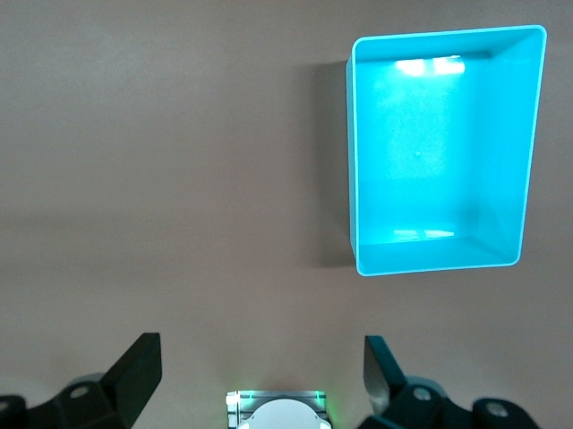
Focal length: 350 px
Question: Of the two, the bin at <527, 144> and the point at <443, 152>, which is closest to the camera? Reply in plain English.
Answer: The bin at <527, 144> is closer.

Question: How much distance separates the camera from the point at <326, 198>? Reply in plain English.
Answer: It's 57.8 cm away.

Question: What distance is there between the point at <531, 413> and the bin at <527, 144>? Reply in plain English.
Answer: Around 57.9 cm.

